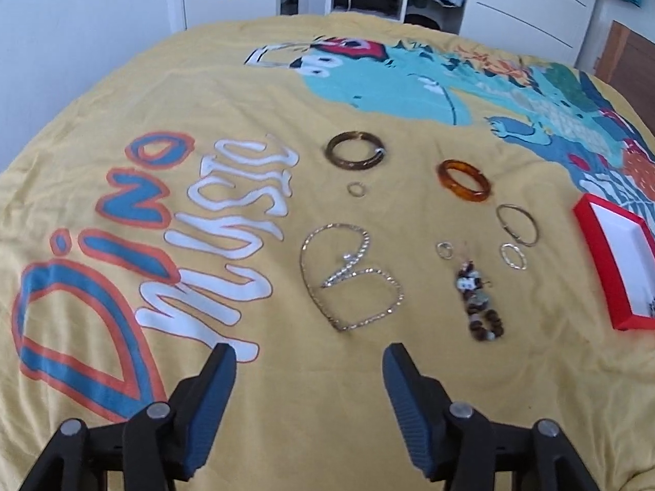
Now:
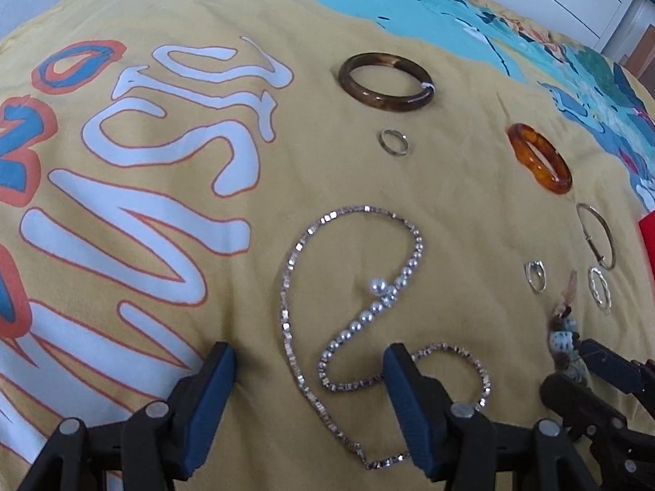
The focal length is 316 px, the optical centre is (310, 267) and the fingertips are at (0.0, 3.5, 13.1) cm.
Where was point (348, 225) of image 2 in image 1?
[329, 232]
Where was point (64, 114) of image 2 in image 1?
[169, 182]
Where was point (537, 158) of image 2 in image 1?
[456, 182]
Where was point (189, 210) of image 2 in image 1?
[255, 222]
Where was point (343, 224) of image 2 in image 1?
[327, 233]
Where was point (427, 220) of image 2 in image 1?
[371, 227]
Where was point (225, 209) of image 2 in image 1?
[272, 225]
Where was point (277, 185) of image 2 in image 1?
[295, 215]
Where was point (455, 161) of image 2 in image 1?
[393, 193]
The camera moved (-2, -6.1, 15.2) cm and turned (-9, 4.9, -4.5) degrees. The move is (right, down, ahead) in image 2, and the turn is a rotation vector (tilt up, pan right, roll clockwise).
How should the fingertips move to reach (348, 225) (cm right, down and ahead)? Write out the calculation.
Same point in image 1: (329, 232)
Lens distortion: small
Without the rotation = (329, 232) rotated by (9, -4.9, 4.5) degrees = (307, 181)
Disparity in y = 181 − 225 = -44 px
Pixels from centre = 181 − 267 = -86 px
Depth = (focal length × move down − pixels from centre × move ahead) ÷ disparity = (316 × (-6.1) − (-86) × 15.2) ÷ (-44) = (-1927.6 − (-1307.2)) ÷ (-44) = -620.4 ÷ (-44) = 14.1 cm
Right of the camera = (x − centre x) × depth ÷ focal length = (348 − 310) × 14.1 ÷ 316 = 1.7 cm
Down from the camera = (y − centre y) × depth ÷ focal length = (225 − 267) × 14.1 ÷ 316 = -1.9 cm
From the fingertips = (right, down, depth) − fingertips = (1.7, -1.9, 14.1) − (0.0, 3.5, 13.1) = (1.7, -5.4, 1.0) cm
If I closed now, would that point be between the fingertips? no
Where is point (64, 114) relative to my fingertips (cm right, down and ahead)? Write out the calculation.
Same point in image 1: (169, 182)
Lens distortion: too large to triangulate
Depth by eye ≈ 13.5 cm
Right of the camera ≈ -15.5 cm
Down from the camera ≈ -9.6 cm
From the fingertips = (right, down, depth) − fingertips = (-15.5, -9.6, 13.5) − (0.0, 3.5, 13.1) = (-15.5, -13.1, 0.4) cm
If I closed now, would that point be between the fingertips? no
